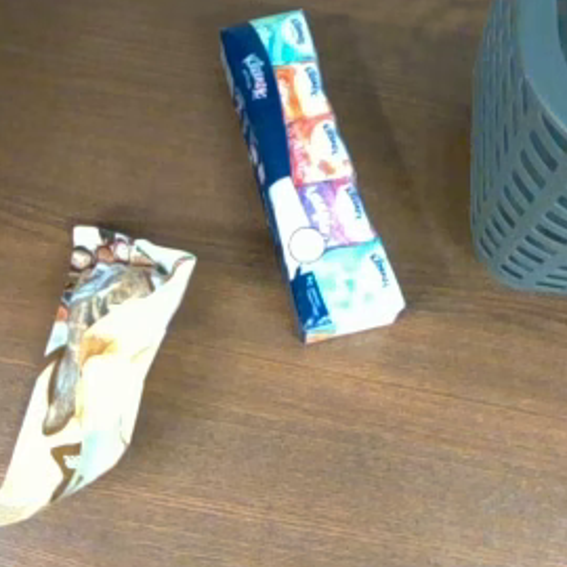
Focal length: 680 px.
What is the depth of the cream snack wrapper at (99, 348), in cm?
44.4
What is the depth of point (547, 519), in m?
0.47
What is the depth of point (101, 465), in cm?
44.2
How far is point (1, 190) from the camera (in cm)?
56.7
